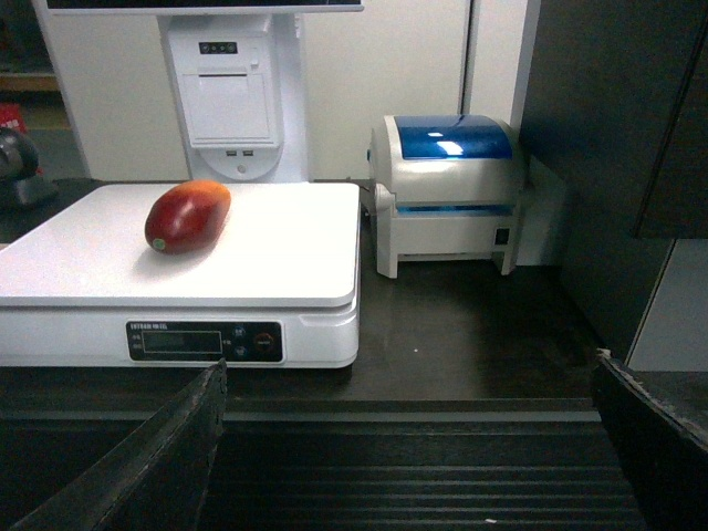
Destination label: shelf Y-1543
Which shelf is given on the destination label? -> The label gives shelf Y-1543.
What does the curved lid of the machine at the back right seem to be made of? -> Shiny plastic
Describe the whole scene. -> A white scale with a dark control panel on its front stands on a dark counter, holding a single red and orange fruit. Behind it are a white upright unit and, to the right, a white machine with a shiny blue lid. Two dark gripper fingers reach in from the bottom corners.
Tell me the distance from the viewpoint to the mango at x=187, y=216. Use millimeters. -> The depth is 393 millimetres.
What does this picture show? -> A reddish mango-like fruit sits on a white weighing scale, with a white and blue machine behind it to the right.
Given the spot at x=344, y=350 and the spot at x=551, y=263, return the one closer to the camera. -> the spot at x=344, y=350
